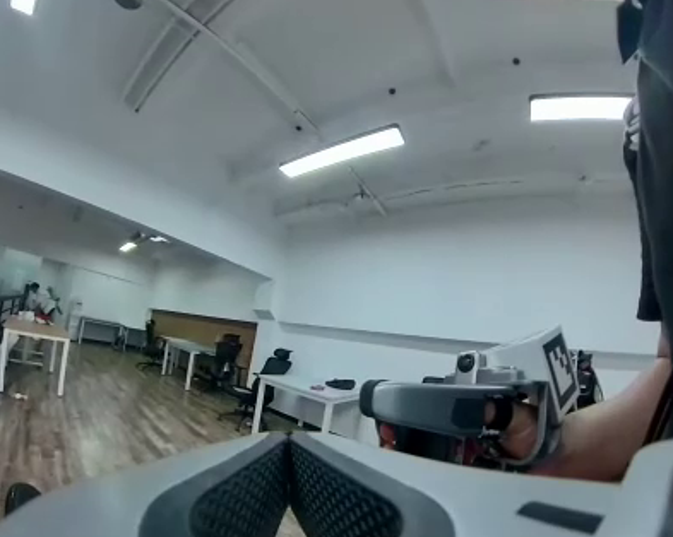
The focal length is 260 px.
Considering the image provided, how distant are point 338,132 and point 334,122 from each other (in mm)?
118

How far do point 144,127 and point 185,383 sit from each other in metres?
4.127

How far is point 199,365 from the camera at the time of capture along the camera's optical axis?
4.320 m

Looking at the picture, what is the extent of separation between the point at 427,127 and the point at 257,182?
2336mm

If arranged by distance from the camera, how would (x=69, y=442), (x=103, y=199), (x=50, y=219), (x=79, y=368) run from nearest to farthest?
(x=69, y=442) < (x=103, y=199) < (x=79, y=368) < (x=50, y=219)

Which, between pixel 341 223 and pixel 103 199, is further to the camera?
pixel 341 223

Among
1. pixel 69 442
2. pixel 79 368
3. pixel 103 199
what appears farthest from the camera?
pixel 79 368

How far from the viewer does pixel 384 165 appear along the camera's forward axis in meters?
3.111

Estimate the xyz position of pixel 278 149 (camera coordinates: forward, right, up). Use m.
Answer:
(3.082, -0.672, 1.497)

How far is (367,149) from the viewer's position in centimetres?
223.7

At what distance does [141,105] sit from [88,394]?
3.631 meters

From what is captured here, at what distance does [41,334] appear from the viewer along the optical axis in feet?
5.427

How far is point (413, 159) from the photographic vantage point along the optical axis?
296.3 centimetres

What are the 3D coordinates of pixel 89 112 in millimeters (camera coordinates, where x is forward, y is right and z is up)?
(1806, -2446, 1821)

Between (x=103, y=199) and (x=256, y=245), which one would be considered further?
(x=256, y=245)

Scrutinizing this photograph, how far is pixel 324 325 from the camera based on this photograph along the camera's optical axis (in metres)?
3.554

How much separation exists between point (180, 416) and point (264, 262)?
2.546 metres

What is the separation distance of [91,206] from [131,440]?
2381 millimetres

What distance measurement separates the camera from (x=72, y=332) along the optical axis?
4184 millimetres

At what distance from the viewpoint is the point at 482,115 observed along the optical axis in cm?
223.6

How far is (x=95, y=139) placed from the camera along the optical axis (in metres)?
1.883

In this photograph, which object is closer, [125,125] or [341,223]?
[125,125]

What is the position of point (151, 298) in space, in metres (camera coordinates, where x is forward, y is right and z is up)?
(5.446, -4.640, -0.644)
